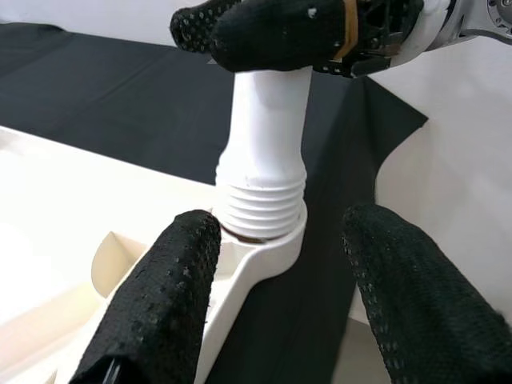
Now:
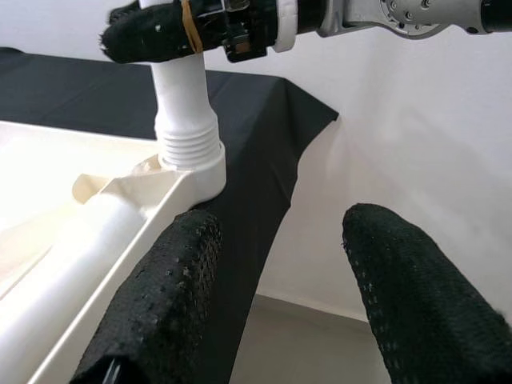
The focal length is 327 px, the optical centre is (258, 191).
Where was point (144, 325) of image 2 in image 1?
on the gripper
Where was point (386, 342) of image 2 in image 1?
on the gripper
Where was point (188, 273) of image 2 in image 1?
on the gripper
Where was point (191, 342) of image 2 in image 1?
on the gripper
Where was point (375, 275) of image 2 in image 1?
on the gripper
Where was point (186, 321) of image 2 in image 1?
on the gripper
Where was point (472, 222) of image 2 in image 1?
out of view
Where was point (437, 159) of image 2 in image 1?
out of view
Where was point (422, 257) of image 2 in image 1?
on the gripper
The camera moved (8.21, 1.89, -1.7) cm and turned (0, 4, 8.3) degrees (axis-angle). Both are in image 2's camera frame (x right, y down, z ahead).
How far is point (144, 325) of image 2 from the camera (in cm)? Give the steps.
In image 1: it moves with the camera, so can't triangulate
Depth ≈ 5.7 cm
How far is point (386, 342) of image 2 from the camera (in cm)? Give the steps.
In image 1: it moves with the camera, so can't triangulate
Depth ≈ 7.1 cm
